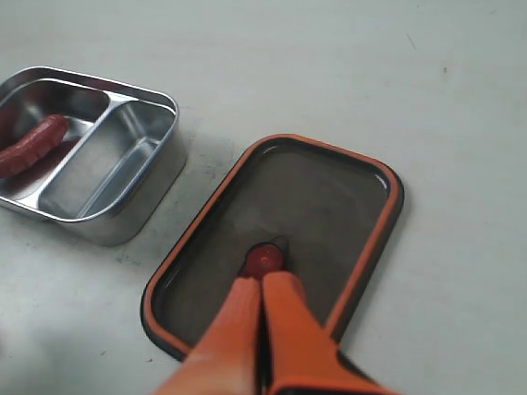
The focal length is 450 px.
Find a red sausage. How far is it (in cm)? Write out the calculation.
Position in the image: (12, 161)
Edges: (19, 140), (34, 161)
Apparent size = sqrt((34 - 19)^2 + (161 - 140)^2) = 26 px
Real size: about 2.7 cm
Distance from the camera = focal length * real size / apparent size = 450 * 2.7 / 26 = 46.7 cm
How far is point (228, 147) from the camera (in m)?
0.459
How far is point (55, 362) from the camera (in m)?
0.355
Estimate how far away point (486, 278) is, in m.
0.336
